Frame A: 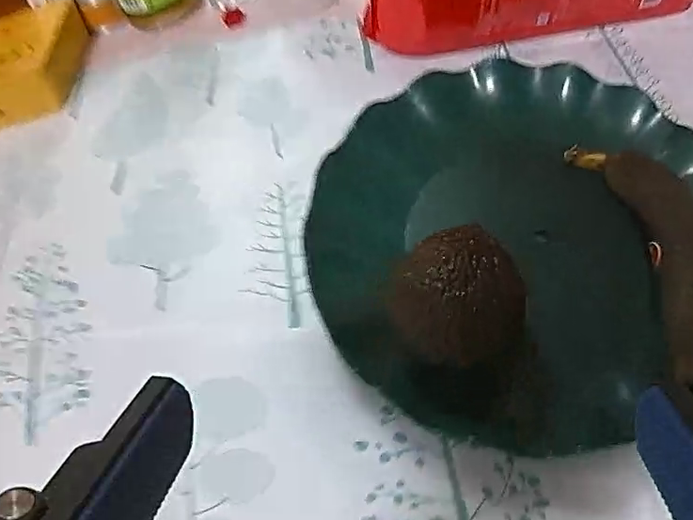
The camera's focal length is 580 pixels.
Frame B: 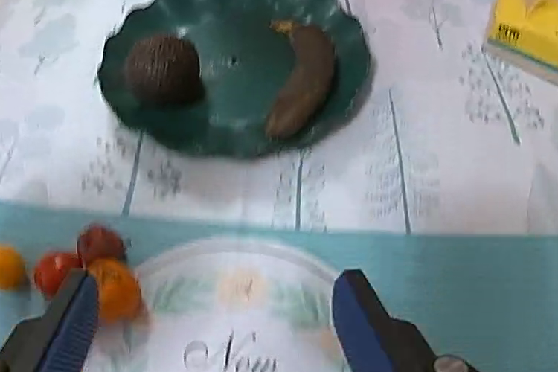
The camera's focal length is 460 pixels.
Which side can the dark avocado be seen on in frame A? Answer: Right
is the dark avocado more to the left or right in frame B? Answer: Left
